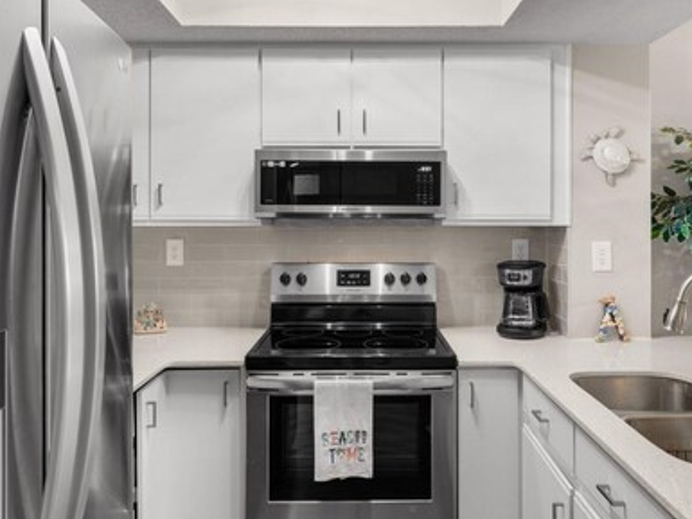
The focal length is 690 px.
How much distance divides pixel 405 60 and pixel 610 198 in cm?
103

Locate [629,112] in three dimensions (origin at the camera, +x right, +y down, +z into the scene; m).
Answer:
(1.19, -0.62, 2.82)

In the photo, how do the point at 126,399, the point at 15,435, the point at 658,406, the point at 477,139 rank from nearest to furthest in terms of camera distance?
the point at 15,435
the point at 126,399
the point at 658,406
the point at 477,139

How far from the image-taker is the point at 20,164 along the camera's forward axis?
0.78 meters

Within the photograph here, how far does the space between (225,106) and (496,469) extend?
1761mm

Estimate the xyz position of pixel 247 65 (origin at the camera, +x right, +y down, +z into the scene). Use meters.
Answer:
(-0.40, -0.80, 2.80)

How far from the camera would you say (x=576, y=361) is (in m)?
2.42

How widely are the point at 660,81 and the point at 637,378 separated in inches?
62.3

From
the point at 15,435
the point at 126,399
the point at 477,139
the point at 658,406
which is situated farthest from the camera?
the point at 477,139

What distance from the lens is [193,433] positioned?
258 centimetres

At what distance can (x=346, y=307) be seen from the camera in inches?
119

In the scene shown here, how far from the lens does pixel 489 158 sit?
2.80 metres

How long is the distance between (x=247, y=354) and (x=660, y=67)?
2284mm

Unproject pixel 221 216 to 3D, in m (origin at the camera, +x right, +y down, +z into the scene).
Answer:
(-0.51, -0.18, 2.84)

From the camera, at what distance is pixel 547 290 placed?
10.3ft

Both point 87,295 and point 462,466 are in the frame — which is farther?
point 462,466

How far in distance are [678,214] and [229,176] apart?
74.6 inches

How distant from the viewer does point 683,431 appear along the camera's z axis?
180 centimetres

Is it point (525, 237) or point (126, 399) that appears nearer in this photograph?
point (126, 399)

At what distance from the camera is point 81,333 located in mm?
808

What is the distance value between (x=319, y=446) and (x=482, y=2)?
1.71 metres

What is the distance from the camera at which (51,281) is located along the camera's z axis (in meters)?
0.82

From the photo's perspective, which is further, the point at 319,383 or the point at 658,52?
the point at 658,52
